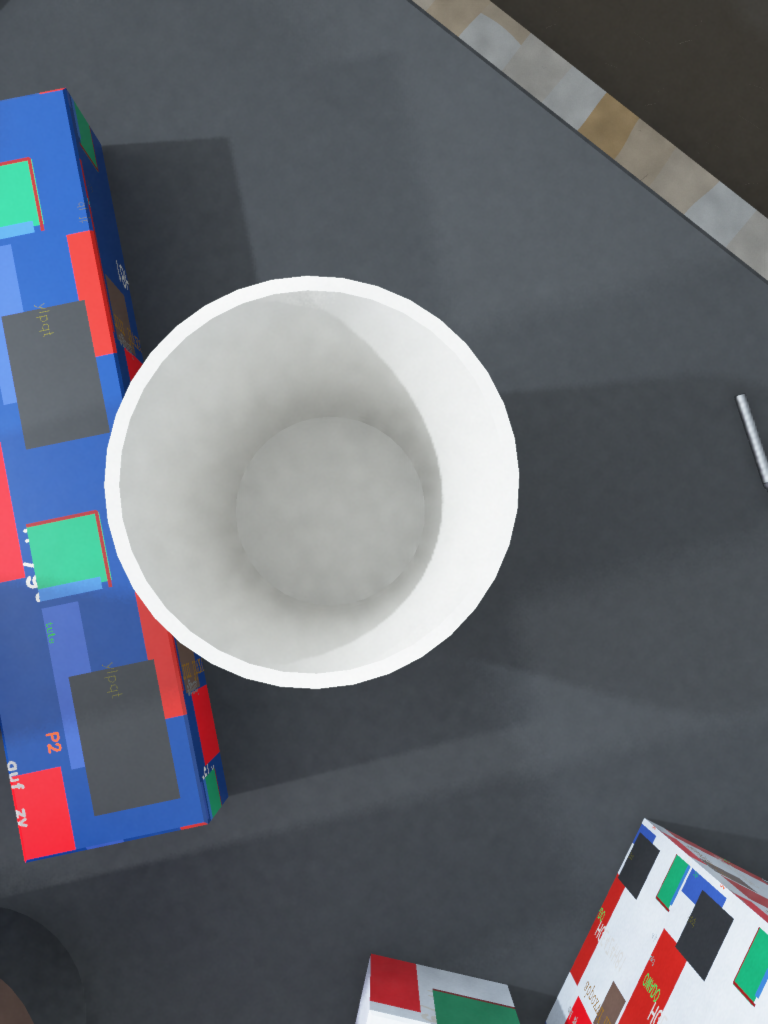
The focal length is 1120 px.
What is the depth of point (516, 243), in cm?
33.0
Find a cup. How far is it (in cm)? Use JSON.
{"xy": [311, 482], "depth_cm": 32.0}
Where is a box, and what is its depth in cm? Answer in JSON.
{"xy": [64, 584], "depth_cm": 28.3}
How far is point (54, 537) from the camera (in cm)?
28.4
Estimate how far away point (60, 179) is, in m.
0.290
